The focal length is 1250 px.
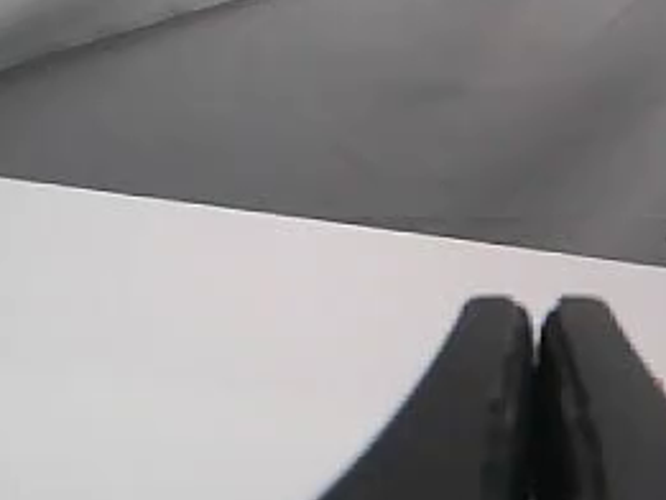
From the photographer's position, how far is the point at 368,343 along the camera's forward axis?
2.006 ft

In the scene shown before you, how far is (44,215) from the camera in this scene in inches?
28.42

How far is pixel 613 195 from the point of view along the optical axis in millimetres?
985

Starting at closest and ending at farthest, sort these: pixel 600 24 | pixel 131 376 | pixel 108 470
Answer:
pixel 108 470
pixel 131 376
pixel 600 24

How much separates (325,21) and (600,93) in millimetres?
219

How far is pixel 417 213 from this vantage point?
1020mm

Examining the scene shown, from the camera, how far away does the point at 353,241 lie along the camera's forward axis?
0.714m

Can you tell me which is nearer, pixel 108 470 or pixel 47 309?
pixel 108 470

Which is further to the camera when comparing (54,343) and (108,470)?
(54,343)

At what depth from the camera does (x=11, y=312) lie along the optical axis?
62.3 cm

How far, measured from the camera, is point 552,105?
0.960 meters

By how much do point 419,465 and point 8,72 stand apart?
38.59 inches

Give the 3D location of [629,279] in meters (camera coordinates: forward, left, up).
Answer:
(0.690, -0.163, -0.018)

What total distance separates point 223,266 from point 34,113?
1.365 ft

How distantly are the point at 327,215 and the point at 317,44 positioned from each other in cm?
14.5

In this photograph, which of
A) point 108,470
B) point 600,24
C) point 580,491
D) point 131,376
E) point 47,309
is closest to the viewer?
point 580,491

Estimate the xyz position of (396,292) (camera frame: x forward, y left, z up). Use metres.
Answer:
(0.660, -0.033, -0.022)

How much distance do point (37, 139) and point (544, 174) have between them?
40.4 cm

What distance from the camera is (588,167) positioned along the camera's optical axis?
97.8 cm

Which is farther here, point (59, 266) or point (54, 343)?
point (59, 266)

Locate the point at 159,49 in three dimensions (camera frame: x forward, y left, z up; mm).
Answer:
(991, 133, 155)

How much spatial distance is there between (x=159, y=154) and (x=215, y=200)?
5.8 cm

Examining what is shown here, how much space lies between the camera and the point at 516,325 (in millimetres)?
110
